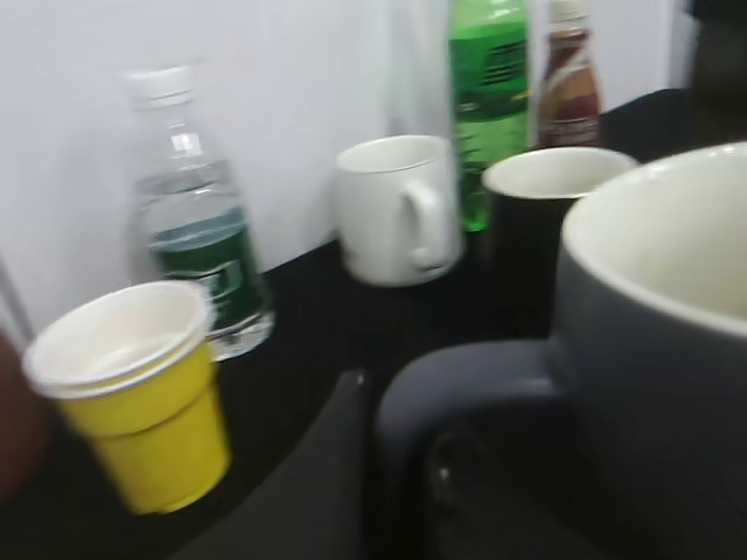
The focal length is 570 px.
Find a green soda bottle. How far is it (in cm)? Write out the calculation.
Pixel: (488, 47)
Edge pixels: (455, 115), (528, 113)
Size in pixels = sqrt((528 - 455)^2 + (115 - 113)^2) = 73 px
Actual size ≈ 5.2 cm
Depth = focal length * actual size / size in pixels = 570 * 5.2 / 73 = 40.6 cm
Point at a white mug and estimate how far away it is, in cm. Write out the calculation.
Pixel: (395, 193)
Edge pixels: (336, 218), (458, 205)
Size in pixels = sqrt((458 - 336)^2 + (218 - 205)^2) = 123 px
Actual size ≈ 8.6 cm
Depth = focal length * actual size / size in pixels = 570 * 8.6 / 123 = 39.9 cm
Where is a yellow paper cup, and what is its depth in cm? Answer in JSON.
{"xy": [154, 422], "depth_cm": 22.5}
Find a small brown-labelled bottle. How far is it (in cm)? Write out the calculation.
Pixel: (569, 110)
Edge pixels: (545, 74), (594, 74)
Size in pixels = 594 - 545 = 49 px
Actual size ≈ 3.8 cm
Depth = focal length * actual size / size in pixels = 570 * 3.8 / 49 = 44.2 cm
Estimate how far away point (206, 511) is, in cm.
24.5
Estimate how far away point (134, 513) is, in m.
0.250
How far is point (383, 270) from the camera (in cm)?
38.9
